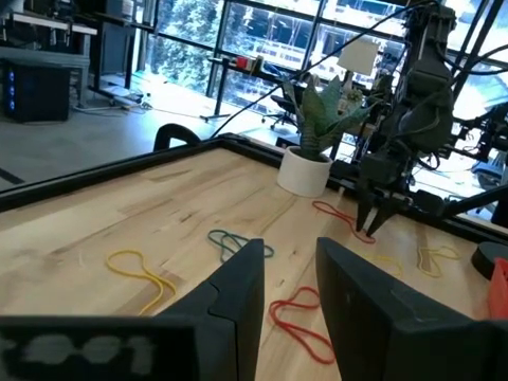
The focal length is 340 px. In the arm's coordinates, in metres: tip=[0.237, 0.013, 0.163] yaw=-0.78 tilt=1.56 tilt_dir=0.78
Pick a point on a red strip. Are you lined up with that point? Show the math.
Red strip: pixel (289, 327)
Going straight down, the gripper lands: below the picture
Gap right in the picture ≈ 0.067 m
Gap up in the picture ≈ 0.174 m
Picture right, in the arm's axes = (cos(yaw), sin(yaw)) = (cos(-0.78), sin(-0.78)) = (0.711, -0.703)
Picture up, in the arm's axes = (-sin(yaw), cos(yaw)) = (0.703, 0.711)
Move = gap right × picture right + gap up × picture up = 0.067 × (0.711, -0.703) + 0.174 × (0.703, 0.711) = (0.170, 0.077) m
Target = tip + move = (0.237, 0.013) + (0.170, 0.077) = (0.407, 0.090) m
Distance to move = √(0.170² + 0.077²) = 0.187 m
Lined up (within 0.02 m)? 0.187 ≥ 0.02, so no
